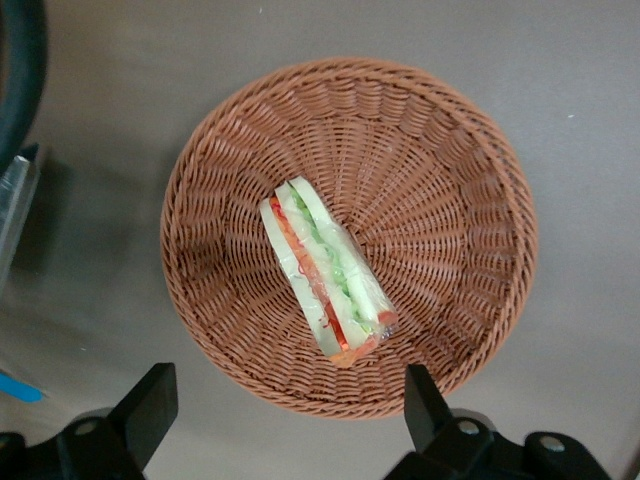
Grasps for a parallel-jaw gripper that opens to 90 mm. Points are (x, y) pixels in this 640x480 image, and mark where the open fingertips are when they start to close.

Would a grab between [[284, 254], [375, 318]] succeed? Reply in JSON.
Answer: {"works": false, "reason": "finger_hits_object"}

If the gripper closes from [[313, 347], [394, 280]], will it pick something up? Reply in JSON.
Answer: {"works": true}

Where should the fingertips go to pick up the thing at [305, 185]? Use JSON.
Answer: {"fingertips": [[286, 314], [377, 257]]}

